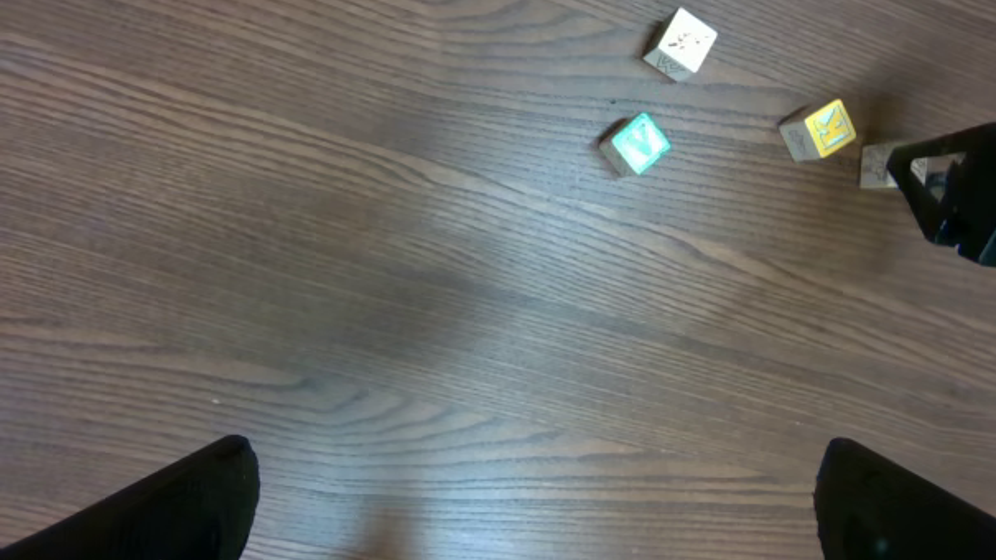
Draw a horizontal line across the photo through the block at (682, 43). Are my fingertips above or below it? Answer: below
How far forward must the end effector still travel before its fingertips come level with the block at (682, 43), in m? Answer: 0.297
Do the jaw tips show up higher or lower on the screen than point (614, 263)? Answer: lower
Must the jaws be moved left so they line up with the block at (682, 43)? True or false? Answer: false
